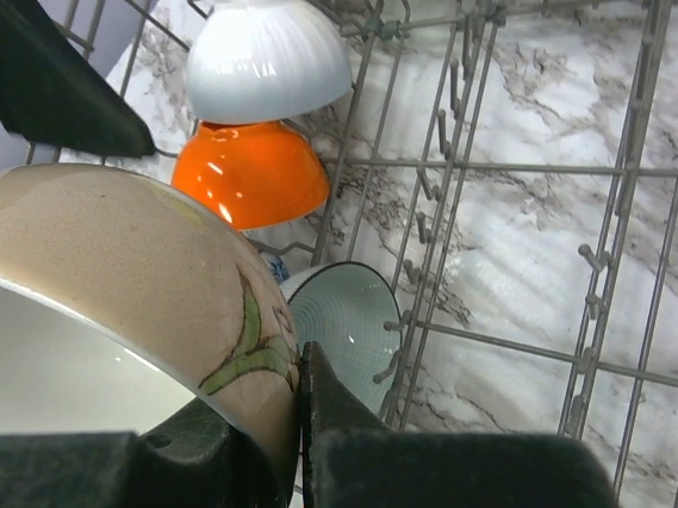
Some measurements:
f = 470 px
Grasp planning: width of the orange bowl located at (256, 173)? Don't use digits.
Sixty-nine millimetres.

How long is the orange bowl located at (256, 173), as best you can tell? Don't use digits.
One hundred six millimetres.

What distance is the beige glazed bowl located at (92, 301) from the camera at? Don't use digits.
Seventy-two millimetres.

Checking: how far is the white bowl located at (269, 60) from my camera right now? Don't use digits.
Two hundred eighty-seven millimetres.

